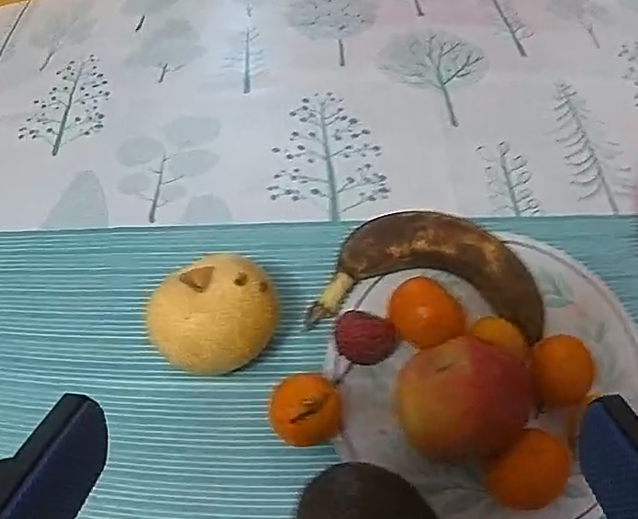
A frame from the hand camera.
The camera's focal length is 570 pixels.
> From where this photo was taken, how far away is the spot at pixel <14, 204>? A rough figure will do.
About 40 cm
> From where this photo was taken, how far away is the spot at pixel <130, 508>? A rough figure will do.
About 28 cm
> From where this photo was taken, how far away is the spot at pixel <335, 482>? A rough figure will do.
About 24 cm
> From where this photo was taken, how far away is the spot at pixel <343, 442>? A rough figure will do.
About 30 cm
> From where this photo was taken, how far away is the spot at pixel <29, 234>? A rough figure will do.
About 38 cm
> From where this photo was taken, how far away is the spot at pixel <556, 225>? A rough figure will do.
About 37 cm
